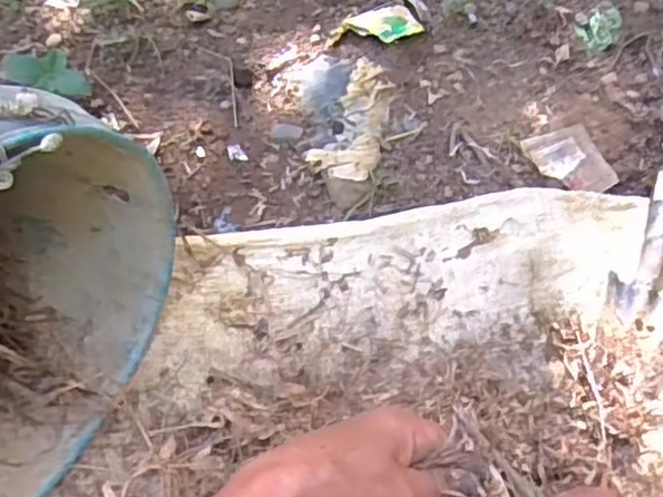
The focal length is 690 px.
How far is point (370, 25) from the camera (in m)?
0.690
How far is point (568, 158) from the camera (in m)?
0.644
